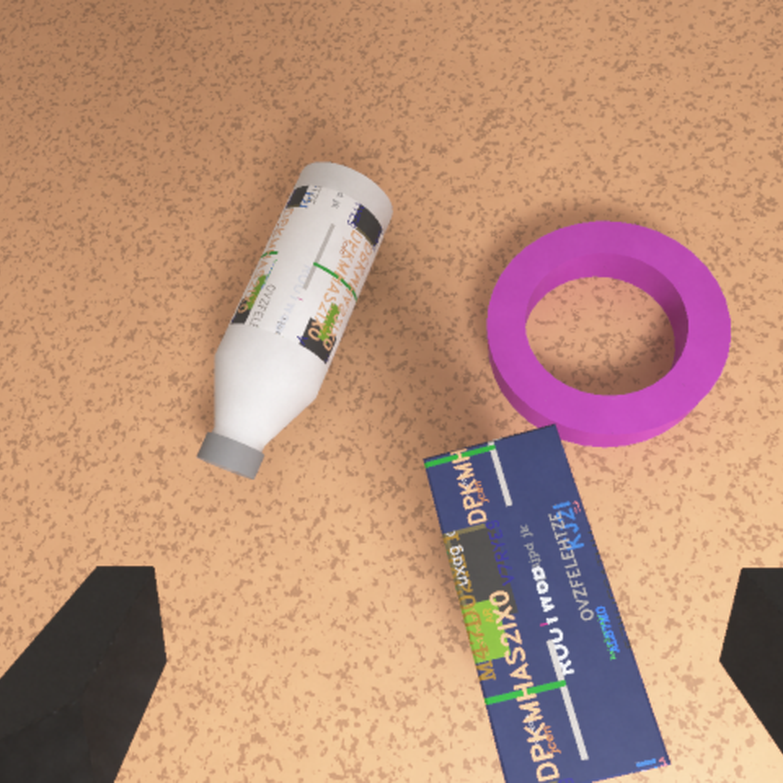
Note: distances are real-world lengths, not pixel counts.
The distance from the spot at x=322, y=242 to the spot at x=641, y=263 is 0.16 m.
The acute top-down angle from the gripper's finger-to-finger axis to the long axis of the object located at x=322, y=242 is 70°.
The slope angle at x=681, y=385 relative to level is 0°.
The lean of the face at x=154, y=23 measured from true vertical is 90°.
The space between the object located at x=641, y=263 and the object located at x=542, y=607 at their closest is 0.03 m.
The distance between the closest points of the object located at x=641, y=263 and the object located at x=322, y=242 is 0.07 m.
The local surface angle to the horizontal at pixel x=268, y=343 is 15°.
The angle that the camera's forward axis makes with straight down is 21°.
